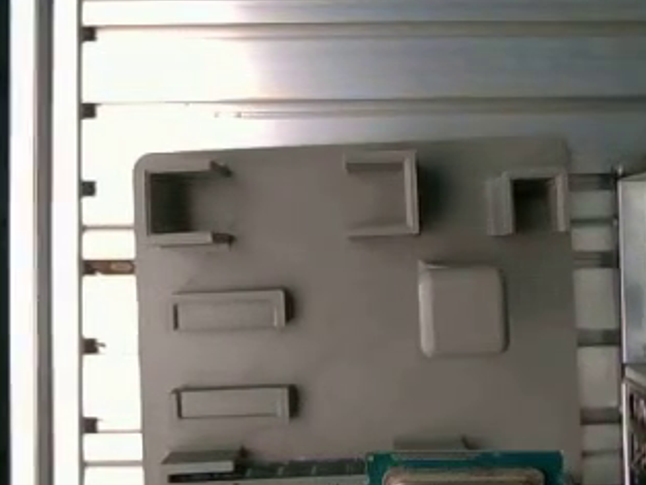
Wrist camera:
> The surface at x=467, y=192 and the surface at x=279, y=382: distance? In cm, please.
Approximately 13.3 cm.
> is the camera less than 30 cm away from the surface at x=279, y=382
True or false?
False.
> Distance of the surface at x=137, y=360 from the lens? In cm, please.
Approximately 42.6 cm.
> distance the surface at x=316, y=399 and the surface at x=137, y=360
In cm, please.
Approximately 9.4 cm.
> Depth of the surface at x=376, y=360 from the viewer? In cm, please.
Approximately 40.9 cm.
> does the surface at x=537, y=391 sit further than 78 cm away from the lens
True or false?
False.
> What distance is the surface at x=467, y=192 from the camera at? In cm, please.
Approximately 40.5 cm.
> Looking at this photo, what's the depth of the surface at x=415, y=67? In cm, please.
Approximately 41.5 cm.
